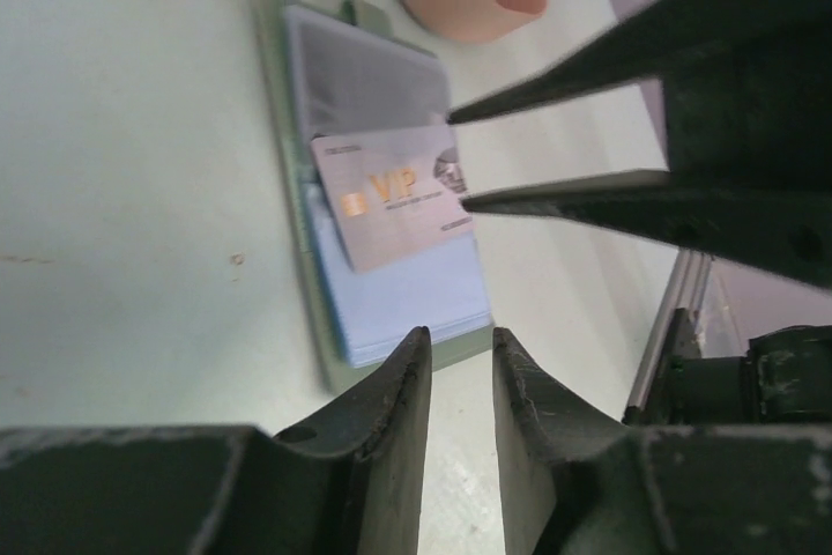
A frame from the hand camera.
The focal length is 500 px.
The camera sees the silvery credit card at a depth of twenty-three centimetres.
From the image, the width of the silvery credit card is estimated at six centimetres.
